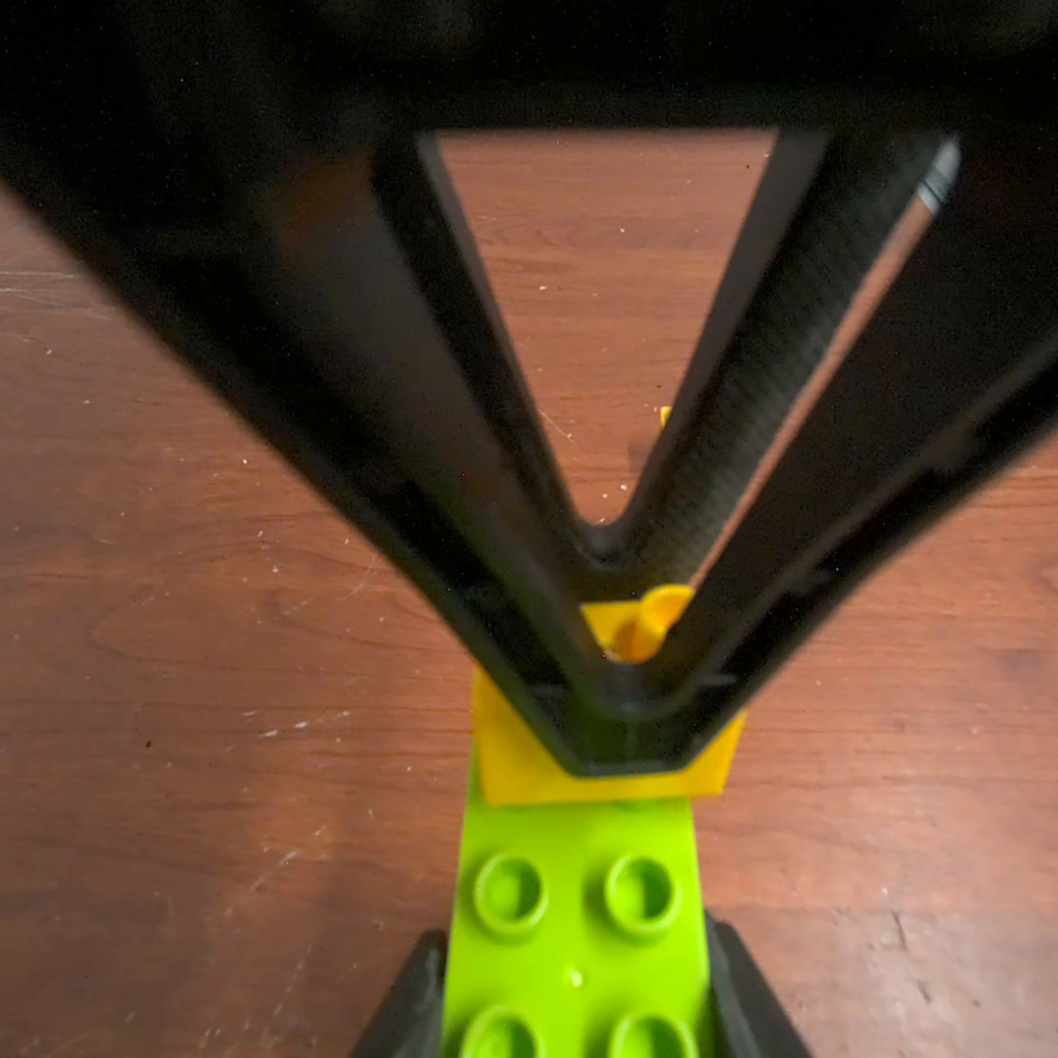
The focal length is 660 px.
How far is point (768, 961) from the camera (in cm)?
13.8
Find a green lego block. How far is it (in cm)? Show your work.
Position in the image: (578, 994)
Endpoints: (449, 948), (706, 948)
Size in pixels = 706 - 449 = 257 px
Actual size ≈ 3.4 cm
Distance = focal length * actual size / size in pixels = 660 * 3.4 / 257 = 8.7 cm
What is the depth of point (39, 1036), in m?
0.131
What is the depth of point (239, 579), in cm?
19.7
